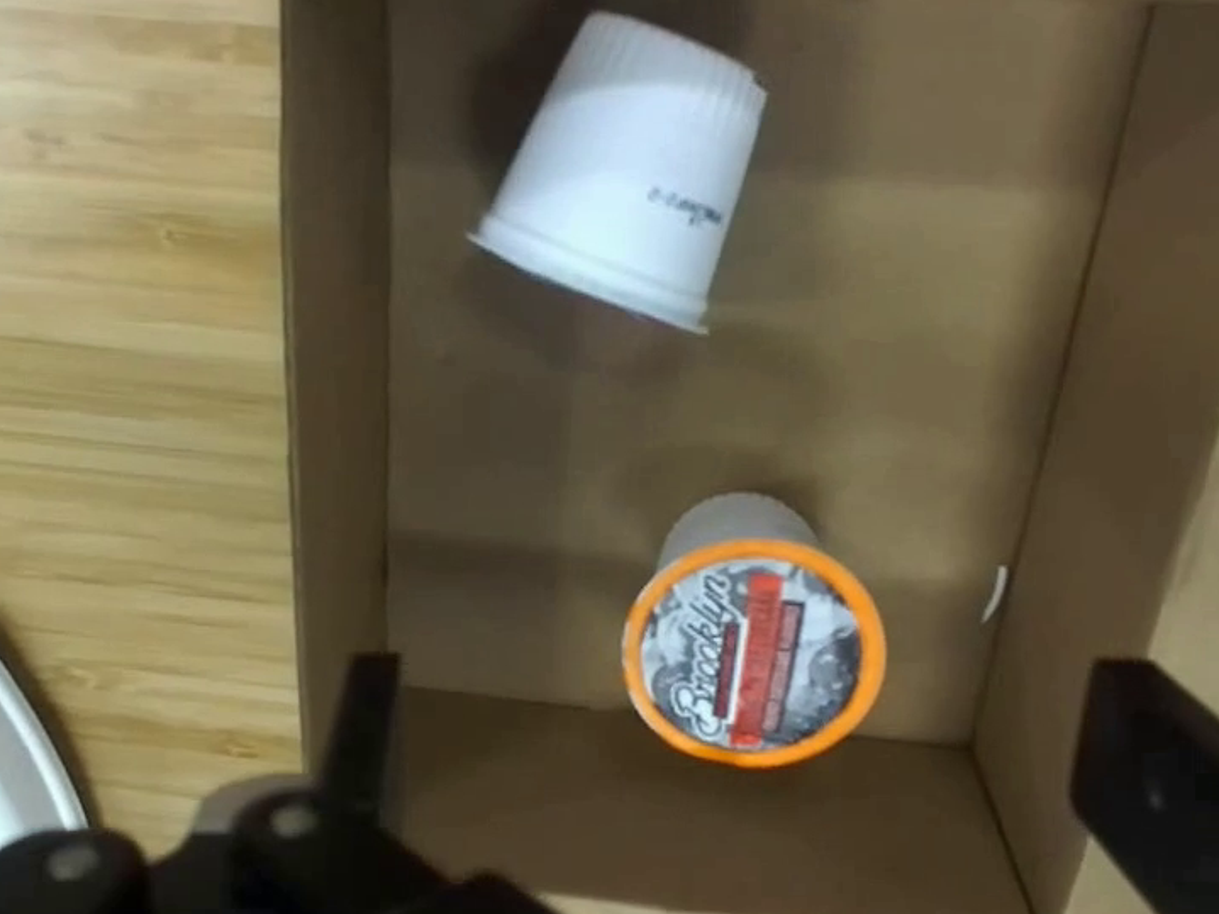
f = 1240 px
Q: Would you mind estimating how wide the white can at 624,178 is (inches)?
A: I'd put it at 1.5 inches.
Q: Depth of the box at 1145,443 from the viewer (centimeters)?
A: That's 21.3 centimeters.
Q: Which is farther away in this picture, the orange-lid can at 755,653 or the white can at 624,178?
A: the orange-lid can
